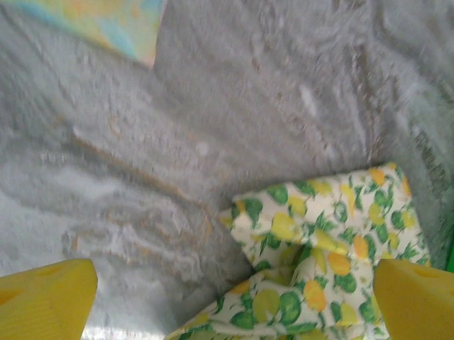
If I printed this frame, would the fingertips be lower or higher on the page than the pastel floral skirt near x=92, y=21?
Lower
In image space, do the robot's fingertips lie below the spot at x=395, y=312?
No
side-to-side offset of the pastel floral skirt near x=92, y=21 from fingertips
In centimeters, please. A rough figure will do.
Left: 8 centimeters
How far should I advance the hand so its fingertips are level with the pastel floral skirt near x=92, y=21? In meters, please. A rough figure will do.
0.10 meters
